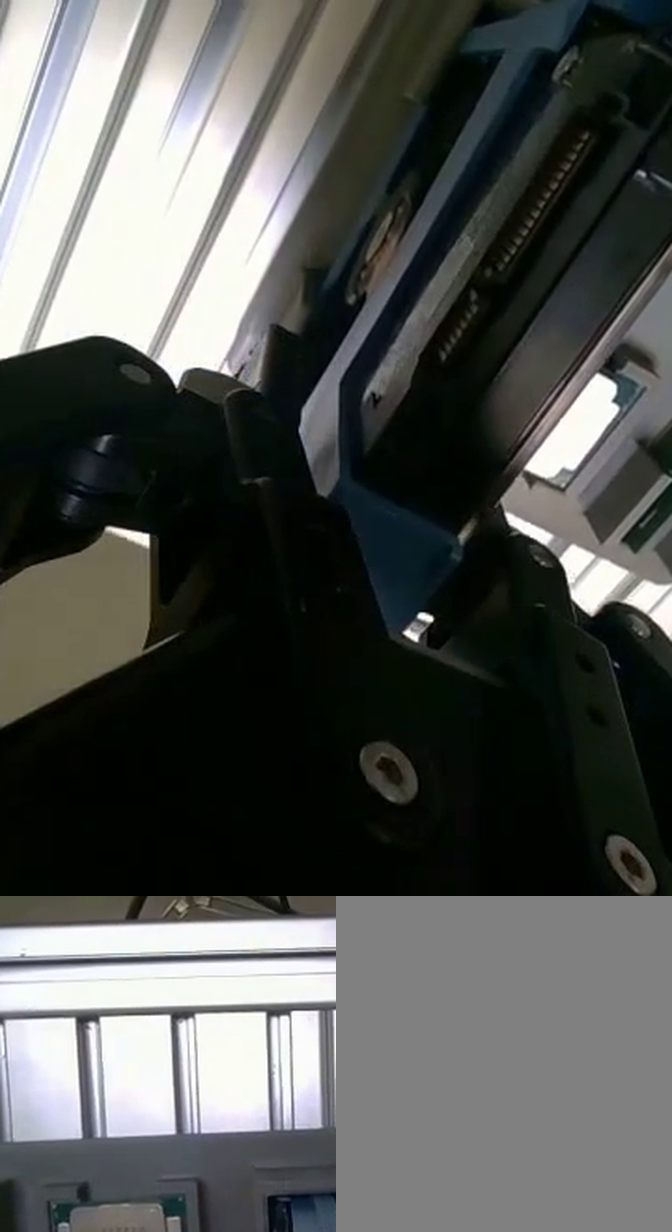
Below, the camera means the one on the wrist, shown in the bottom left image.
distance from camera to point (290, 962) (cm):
26
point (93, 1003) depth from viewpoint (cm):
27
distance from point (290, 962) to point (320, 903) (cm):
83
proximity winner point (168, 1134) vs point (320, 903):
point (168, 1134)
